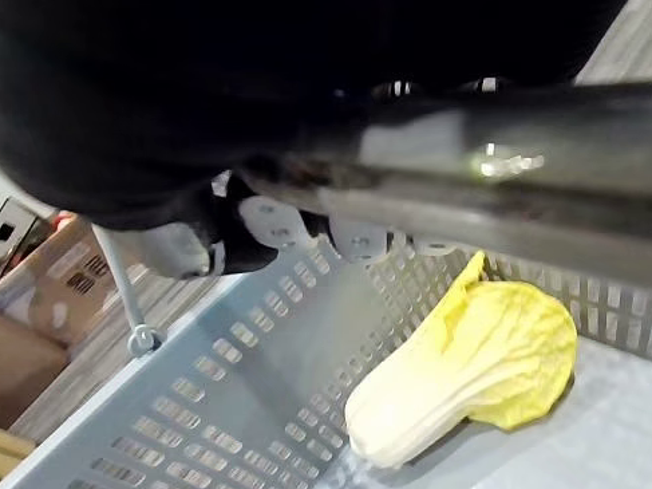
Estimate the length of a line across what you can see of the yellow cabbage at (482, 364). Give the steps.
True span ≈ 16.2 cm
Edge pixels: (391, 468), (546, 294)
Apparent span = √((546 - 391)² + (468 - 294)²) = 233 px
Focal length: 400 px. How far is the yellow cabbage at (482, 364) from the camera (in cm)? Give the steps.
Distance from the camera = focal length × true span / apparent span = 400 × 16.2 / 233 = 27.8 cm
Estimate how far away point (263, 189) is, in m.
0.079
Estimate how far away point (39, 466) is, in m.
0.179
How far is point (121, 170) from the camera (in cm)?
6.0
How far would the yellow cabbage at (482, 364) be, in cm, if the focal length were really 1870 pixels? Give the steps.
Distance from the camera = focal length × true span / apparent span = 1870 × 16.2 / 233 = 130.0 cm
